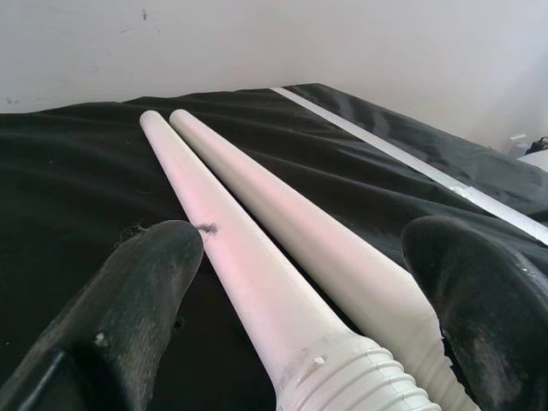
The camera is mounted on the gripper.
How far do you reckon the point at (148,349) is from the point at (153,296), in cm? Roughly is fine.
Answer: 1 cm
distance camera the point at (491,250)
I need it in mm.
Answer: 73 mm
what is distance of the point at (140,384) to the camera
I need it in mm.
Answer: 66 mm
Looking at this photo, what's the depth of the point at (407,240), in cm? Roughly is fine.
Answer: 10 cm
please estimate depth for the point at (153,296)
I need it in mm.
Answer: 70 mm
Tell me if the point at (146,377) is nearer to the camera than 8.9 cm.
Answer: yes
